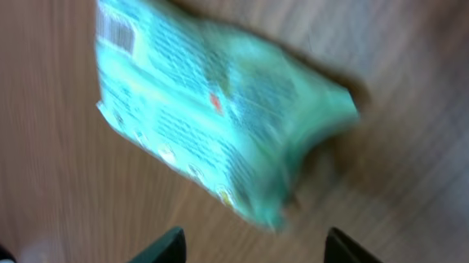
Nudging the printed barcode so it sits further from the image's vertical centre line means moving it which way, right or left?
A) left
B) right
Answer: A) left
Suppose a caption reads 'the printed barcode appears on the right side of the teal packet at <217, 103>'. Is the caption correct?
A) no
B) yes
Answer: A) no
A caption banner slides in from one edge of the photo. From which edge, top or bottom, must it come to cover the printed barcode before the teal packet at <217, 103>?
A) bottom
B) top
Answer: B) top
